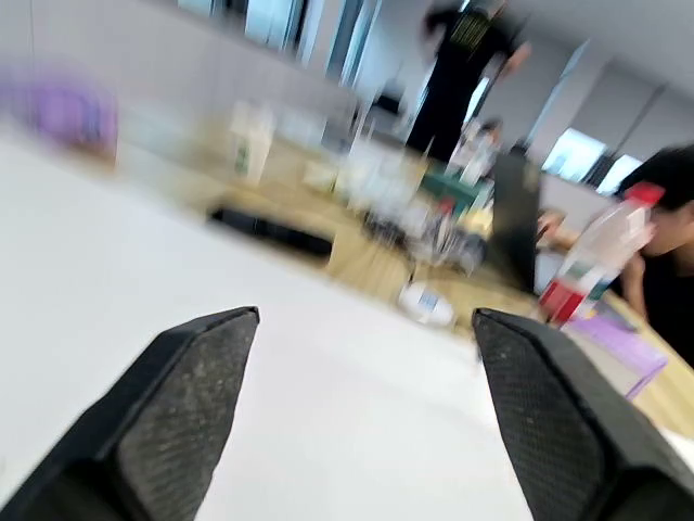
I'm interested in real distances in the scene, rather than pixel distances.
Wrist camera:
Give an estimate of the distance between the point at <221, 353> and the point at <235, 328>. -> 0.009 m
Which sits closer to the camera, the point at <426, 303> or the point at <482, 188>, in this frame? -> The point at <426, 303>
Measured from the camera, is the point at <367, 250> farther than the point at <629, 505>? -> Yes
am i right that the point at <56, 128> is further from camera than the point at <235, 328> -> Yes
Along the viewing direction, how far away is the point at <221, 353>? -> 0.077 m
